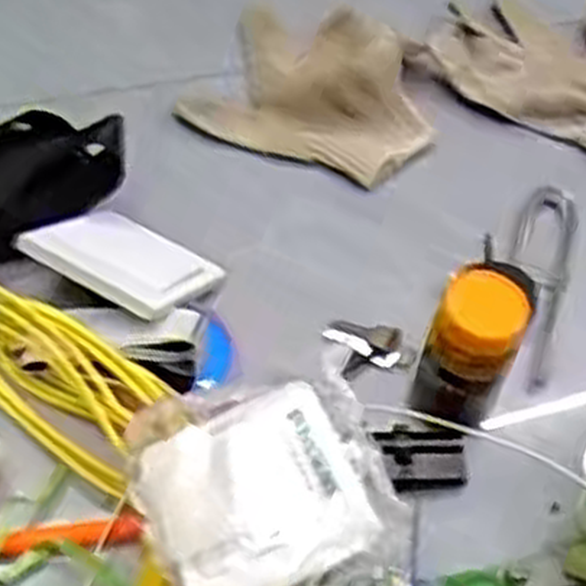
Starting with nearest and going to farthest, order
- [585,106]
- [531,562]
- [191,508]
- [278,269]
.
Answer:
[191,508] < [531,562] < [278,269] < [585,106]

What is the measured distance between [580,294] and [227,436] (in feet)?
0.876

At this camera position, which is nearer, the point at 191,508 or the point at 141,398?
the point at 191,508

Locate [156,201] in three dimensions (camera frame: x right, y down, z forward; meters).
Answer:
(-0.085, -0.057, 0.658)

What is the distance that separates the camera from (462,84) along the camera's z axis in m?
0.744

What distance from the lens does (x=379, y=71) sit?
2.305ft

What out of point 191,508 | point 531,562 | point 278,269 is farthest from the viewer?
point 278,269

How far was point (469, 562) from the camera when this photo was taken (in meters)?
0.555

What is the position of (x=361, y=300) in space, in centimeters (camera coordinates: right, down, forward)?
(4.2, 0.4, 65.4)

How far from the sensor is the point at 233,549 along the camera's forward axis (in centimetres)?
46.4

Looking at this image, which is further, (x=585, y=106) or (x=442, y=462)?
(x=585, y=106)

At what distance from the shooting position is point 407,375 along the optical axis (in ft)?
1.962

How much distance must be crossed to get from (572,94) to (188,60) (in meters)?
0.275

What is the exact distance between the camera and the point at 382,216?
0.681 meters

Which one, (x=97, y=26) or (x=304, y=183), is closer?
(x=304, y=183)

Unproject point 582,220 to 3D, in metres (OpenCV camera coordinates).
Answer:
(0.188, -0.047, 0.681)

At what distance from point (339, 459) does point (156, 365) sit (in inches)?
4.77

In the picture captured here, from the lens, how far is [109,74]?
738mm

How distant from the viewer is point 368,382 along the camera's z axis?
1.983ft

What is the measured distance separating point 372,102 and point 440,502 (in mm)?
277

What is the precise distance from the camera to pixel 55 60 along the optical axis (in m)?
0.734

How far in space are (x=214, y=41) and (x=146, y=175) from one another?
16.2 centimetres

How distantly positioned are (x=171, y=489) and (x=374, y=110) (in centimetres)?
32.8
